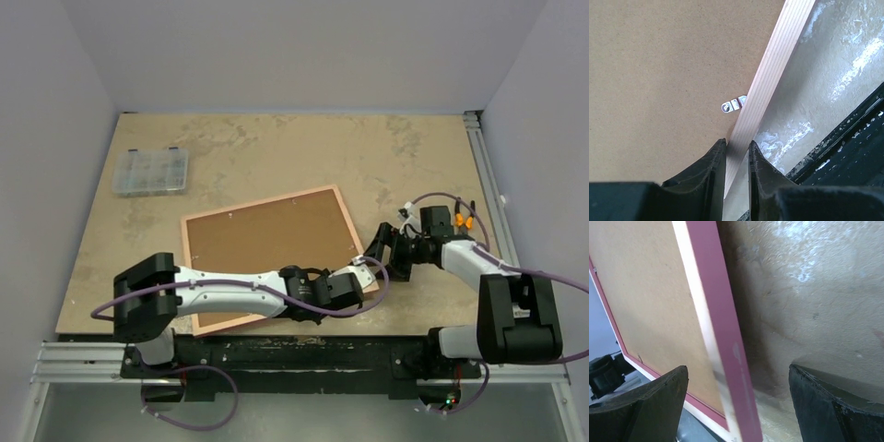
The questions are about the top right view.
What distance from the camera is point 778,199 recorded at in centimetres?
3.3

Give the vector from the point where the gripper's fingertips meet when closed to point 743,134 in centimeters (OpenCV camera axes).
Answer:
(0.7, -0.7, 0.7)

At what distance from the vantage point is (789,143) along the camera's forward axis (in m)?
0.190

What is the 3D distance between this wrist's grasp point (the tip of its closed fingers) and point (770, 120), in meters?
0.053

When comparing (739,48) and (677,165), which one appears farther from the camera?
(677,165)

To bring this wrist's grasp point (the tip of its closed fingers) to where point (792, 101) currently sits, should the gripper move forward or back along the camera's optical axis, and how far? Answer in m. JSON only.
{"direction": "forward", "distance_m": 0.028}

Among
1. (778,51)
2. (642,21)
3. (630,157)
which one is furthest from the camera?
(630,157)

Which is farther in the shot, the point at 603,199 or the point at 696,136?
the point at 696,136

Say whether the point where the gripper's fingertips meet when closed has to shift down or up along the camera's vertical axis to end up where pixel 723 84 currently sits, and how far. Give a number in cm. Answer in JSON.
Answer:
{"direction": "up", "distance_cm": 4.9}

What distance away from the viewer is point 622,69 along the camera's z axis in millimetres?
202

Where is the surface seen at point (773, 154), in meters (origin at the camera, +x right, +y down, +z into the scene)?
(0.037, 0.044, 0.197)

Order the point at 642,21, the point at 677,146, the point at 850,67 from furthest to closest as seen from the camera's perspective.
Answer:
1. the point at 677,146
2. the point at 642,21
3. the point at 850,67

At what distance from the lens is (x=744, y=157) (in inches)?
4.21

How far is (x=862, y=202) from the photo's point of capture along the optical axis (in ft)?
0.104

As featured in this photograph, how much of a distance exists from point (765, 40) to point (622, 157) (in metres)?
0.210

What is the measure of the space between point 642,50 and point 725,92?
0.288 feet

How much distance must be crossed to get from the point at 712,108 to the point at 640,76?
0.257 feet

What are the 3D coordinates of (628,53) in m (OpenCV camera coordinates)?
(-0.103, -0.054, 0.195)

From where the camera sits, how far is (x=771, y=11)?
0.499 ft

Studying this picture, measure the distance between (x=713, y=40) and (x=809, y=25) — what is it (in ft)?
0.260

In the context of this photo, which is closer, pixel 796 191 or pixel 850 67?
pixel 796 191

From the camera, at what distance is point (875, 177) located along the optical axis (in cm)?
18.2

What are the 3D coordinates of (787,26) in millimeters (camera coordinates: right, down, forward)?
(34, -55, 130)

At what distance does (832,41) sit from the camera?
0.153 m

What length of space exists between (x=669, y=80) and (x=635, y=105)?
0.051 meters

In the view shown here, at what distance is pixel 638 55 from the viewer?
192mm
